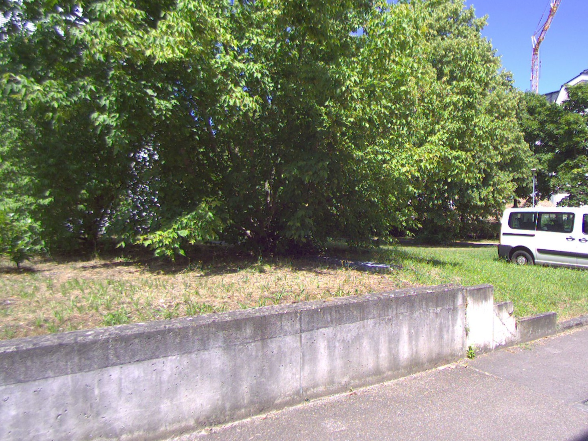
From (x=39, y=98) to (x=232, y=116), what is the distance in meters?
2.10

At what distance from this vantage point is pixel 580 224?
36.1ft

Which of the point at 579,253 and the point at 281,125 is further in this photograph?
the point at 579,253

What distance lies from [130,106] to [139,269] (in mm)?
1927

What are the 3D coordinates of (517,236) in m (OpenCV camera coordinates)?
(7.02, 0.48, 11.90)

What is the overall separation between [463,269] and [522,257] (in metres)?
5.30

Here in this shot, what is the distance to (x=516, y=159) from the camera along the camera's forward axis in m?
25.2

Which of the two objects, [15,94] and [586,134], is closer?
[15,94]

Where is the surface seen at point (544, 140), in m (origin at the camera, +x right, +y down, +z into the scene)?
(17.75, -5.45, 26.72)

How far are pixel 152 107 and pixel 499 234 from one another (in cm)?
1137

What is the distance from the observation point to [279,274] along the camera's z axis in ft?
16.1

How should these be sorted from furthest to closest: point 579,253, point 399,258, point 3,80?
point 579,253 → point 399,258 → point 3,80

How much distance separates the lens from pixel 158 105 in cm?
486

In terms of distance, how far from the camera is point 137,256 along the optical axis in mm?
6400

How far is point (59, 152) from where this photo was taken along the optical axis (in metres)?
6.52

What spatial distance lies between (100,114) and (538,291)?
284 inches

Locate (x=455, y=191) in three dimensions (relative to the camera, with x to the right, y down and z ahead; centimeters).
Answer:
(800, -136, 1894)

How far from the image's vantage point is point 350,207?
7.97m

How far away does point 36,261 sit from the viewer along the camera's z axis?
19.5ft

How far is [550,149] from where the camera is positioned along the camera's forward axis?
25.8 meters

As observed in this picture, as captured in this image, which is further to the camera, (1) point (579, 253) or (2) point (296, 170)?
(1) point (579, 253)

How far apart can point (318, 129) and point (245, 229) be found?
2.85 m

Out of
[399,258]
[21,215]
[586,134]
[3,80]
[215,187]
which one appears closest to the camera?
[3,80]
